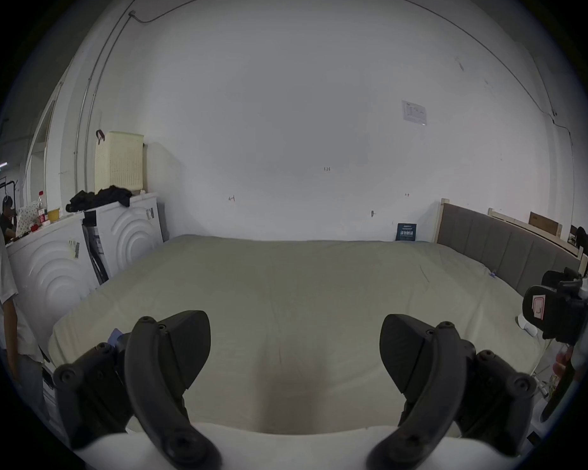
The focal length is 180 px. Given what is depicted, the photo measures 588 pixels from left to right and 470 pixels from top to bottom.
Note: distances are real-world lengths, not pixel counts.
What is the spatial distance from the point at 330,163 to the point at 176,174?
1138 mm

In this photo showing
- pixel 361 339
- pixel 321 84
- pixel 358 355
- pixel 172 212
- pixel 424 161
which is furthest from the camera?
pixel 172 212

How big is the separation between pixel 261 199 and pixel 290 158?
33.6cm

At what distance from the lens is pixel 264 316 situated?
0.497 meters

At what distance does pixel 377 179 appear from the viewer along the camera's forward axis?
1100mm

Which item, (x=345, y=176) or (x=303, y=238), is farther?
(x=303, y=238)

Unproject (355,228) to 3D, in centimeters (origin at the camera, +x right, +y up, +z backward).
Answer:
(43.0, 4.3, -121.0)

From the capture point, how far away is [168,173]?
1.131m

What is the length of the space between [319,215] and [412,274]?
69.5cm

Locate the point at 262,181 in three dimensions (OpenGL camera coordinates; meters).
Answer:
(-0.207, 0.355, -1.136)

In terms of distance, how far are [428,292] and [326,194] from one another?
83.2cm

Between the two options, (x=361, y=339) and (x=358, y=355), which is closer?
(x=358, y=355)

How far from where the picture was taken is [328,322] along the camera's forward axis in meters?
0.474

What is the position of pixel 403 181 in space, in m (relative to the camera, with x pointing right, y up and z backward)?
(0.778, 0.382, -1.091)

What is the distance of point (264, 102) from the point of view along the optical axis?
3.177 ft

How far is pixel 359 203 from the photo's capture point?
115.6 cm

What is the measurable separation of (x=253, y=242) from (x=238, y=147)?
2.104 feet

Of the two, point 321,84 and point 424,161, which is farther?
point 424,161

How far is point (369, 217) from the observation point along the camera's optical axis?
1.183 metres

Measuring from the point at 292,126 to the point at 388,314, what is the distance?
3.713 ft

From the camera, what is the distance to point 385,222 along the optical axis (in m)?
1.190

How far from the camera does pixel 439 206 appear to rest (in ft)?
3.631

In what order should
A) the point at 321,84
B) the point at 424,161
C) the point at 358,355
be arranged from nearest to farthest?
1. the point at 358,355
2. the point at 321,84
3. the point at 424,161
